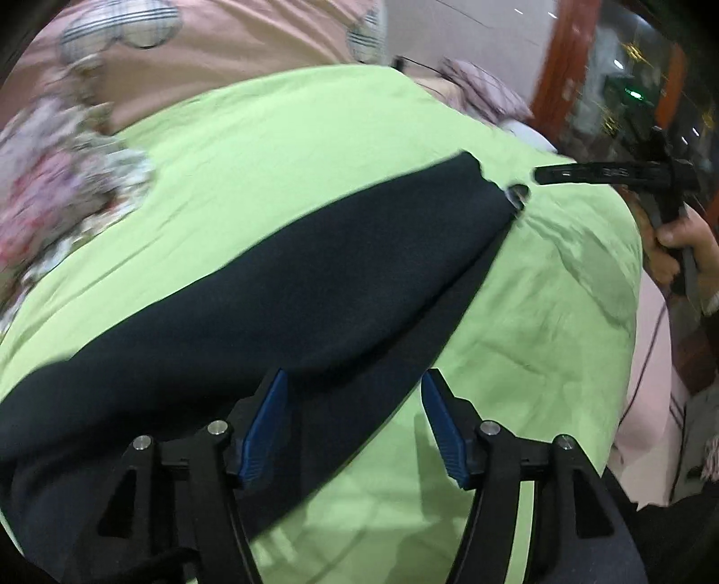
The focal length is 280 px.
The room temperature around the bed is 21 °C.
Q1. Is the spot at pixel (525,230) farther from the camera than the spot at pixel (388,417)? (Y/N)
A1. Y

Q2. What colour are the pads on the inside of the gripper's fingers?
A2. Blue

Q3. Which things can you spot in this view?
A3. There is a dark garment, a green sheet, a ruffled floral cloth, pink bedding with plaid patches, a hand holding a black device, and black and blue gripper fingers.

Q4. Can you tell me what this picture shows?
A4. A robot gripper's view of a dark garment laid across a bed, with a hand holding a black device off to the right.

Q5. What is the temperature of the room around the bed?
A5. 21 °C

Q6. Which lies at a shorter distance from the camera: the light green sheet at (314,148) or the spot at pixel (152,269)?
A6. the spot at pixel (152,269)

